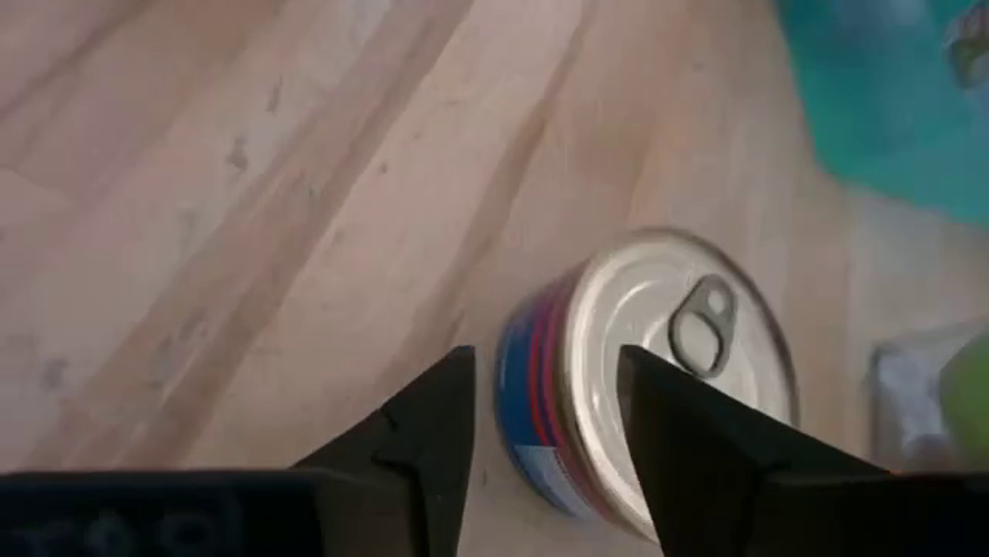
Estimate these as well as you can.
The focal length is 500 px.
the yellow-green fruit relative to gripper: right by 19.8 centimeters, down by 5.8 centimeters, forward by 9.8 centimeters
